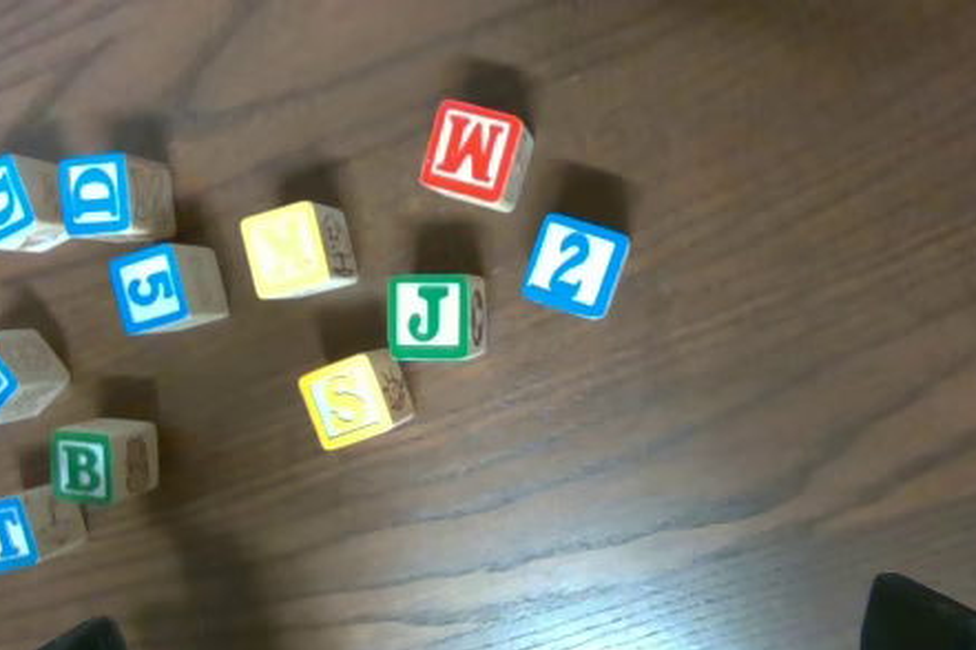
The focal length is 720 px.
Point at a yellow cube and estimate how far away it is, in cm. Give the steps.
Position in the image: (355, 390)
Edges: (310, 416), (403, 381)
Span in pixels = √((403 − 310)² + (416 − 381)²) = 99 px
Physical span ≈ 3.8 cm
Distance = focal length × physical span ÷ span in pixels = 720 × 3.8 ÷ 99 = 27.6 cm
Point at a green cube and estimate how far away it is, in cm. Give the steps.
Position in the image: (439, 330)
Edges: (437, 275), (437, 359)
Span in pixels = 359 − 275 = 84 px
Physical span ≈ 3.0 cm
Distance = focal length × physical span ÷ span in pixels = 720 × 3.0 ÷ 84 = 25.7 cm
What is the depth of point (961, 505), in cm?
25.2
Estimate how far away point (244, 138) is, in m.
0.294
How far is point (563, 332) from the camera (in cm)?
27.6
